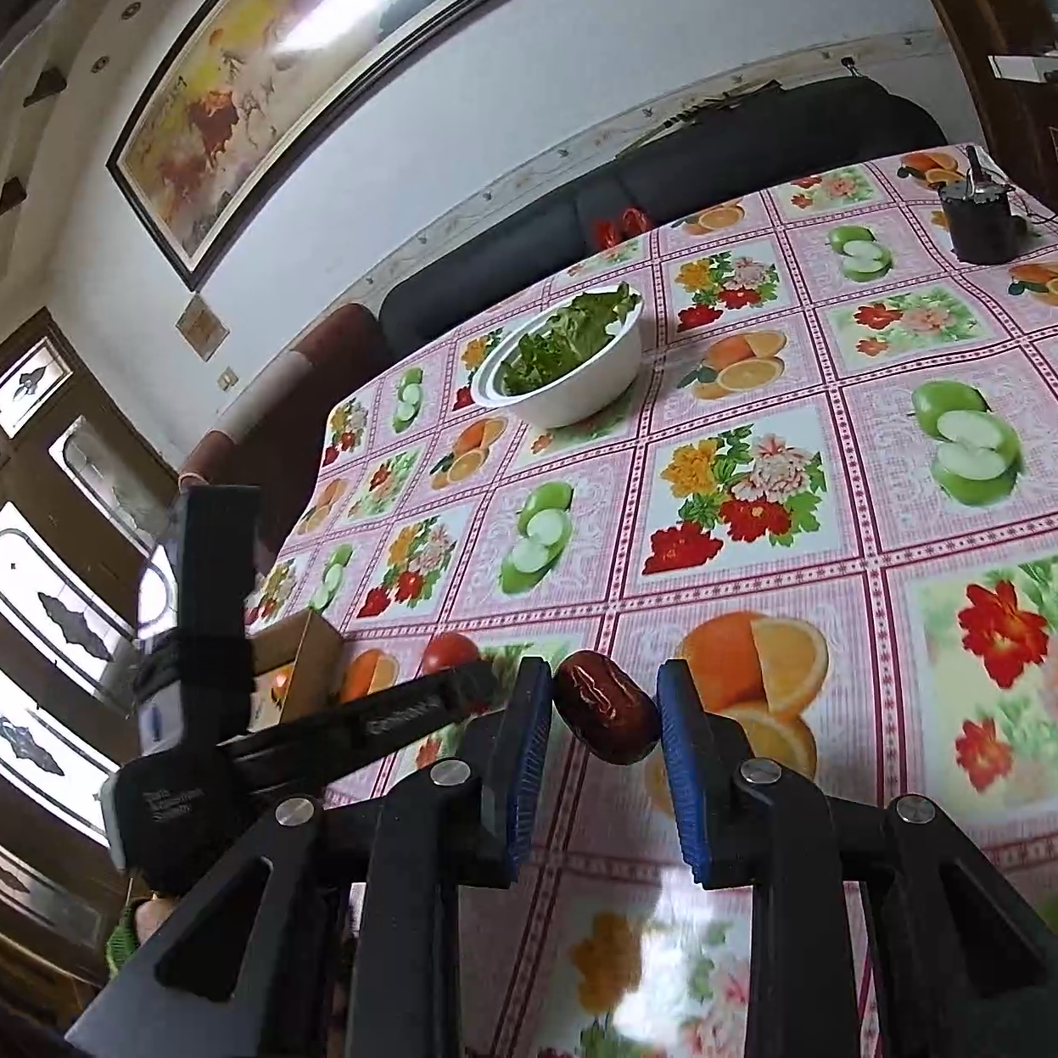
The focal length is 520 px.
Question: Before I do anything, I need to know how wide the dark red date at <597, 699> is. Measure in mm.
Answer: 19

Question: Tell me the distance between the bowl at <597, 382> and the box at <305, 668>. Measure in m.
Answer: 0.282

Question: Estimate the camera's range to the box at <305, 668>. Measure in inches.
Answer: 12.2

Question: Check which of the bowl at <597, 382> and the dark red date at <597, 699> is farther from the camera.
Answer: bowl

